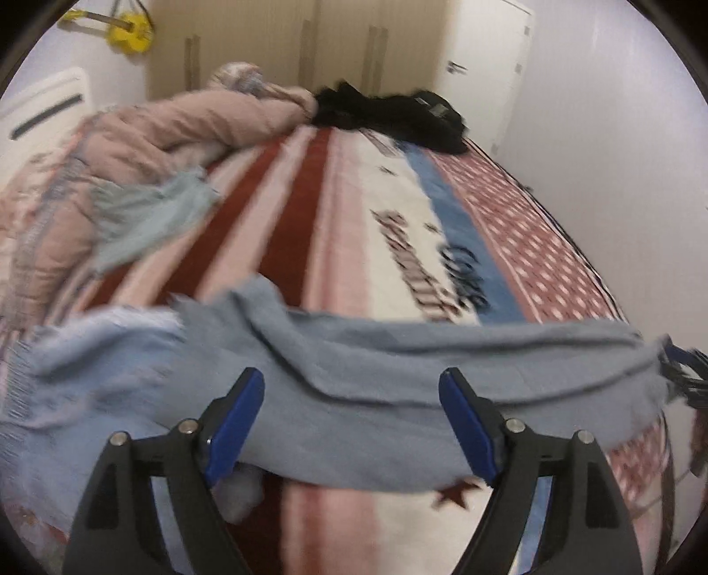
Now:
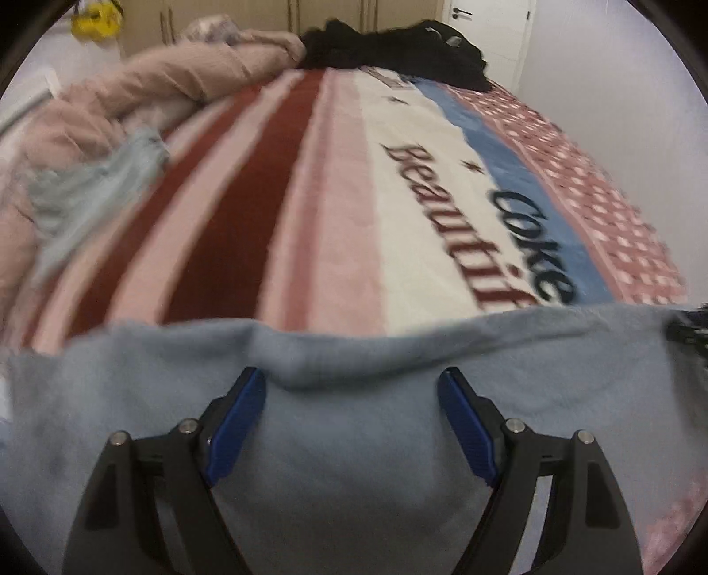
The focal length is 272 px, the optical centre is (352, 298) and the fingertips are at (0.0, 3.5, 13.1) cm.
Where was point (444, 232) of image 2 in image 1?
[407, 273]
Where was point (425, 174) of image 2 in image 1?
[399, 235]
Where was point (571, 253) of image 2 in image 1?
[493, 285]
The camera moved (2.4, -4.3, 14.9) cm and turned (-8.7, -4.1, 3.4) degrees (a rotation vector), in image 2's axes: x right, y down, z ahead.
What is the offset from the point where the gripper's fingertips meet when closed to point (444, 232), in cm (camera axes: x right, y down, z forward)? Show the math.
Match in image 1: (407, 273)
Lens distortion: too large to triangulate
Estimated depth ~ 19.9 cm
Right of the camera ~ 7.1 cm
Down from the camera ~ -5.1 cm
Offset = (right, down, depth) - fingertips = (7.1, -5.1, 19.9) - (0.0, 3.5, 13.1) = (7.1, -8.6, 6.8) cm
Between the fingers? no
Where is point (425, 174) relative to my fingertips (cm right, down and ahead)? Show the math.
Match in image 1: (399, 235)
Lens distortion: too large to triangulate
Estimated depth ~ 24.5 cm
Right of the camera ~ 7.3 cm
Down from the camera ~ -12.3 cm
Offset = (right, down, depth) - fingertips = (7.3, -12.3, 24.5) - (0.0, 3.5, 13.1) = (7.3, -15.8, 11.4) cm
Between the fingers? no
